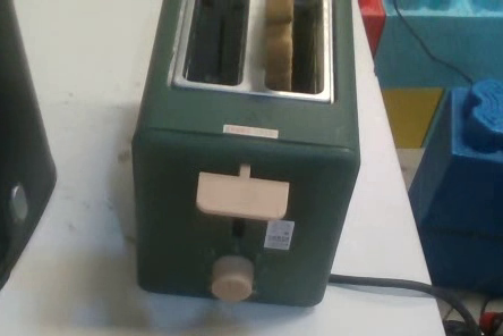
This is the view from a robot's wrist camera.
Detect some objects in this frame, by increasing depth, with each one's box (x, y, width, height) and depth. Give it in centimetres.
- green toaster: [133, 0, 226, 306]; 37.0 cm
- bread slice: [265, 0, 28, 91]; 40.5 cm
- yellow toy brick: [383, 87, 60, 62]; 130.5 cm

